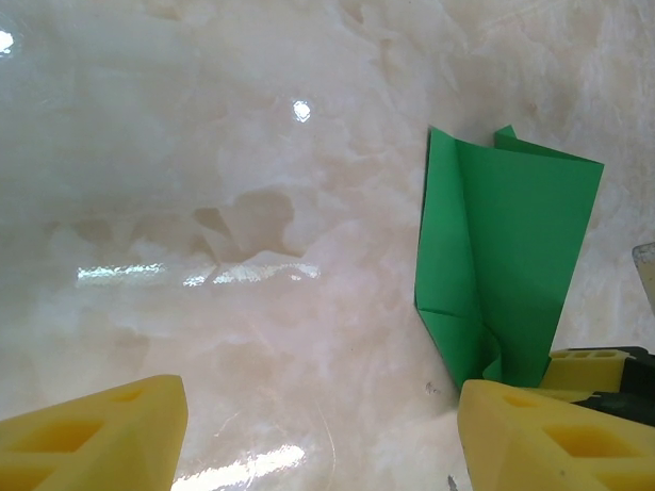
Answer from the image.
camera depth of pixel (461, 347) = 229 millimetres
pixel (44, 21) depth = 119 millimetres
pixel (149, 274) distance from viewpoint = 136 millimetres
pixel (363, 457) camera depth = 188 millimetres
pixel (113, 186) depth = 129 millimetres
